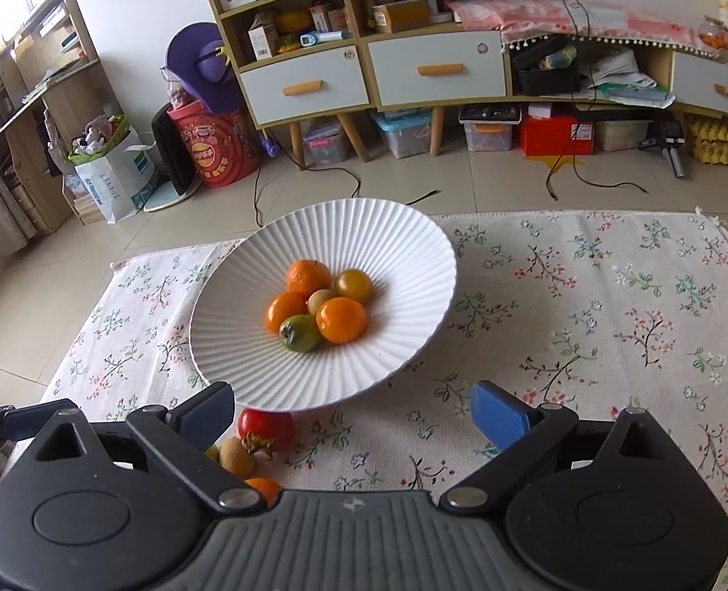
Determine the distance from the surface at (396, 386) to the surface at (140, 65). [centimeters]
roughly 165.2cm
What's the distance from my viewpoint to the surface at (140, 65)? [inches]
roughly 46.5in
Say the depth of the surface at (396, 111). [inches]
roughly 43.6in
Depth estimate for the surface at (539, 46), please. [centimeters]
roughly 78.2cm
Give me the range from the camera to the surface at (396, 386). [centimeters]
roughly 25.8cm
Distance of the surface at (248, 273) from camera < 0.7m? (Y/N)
Y
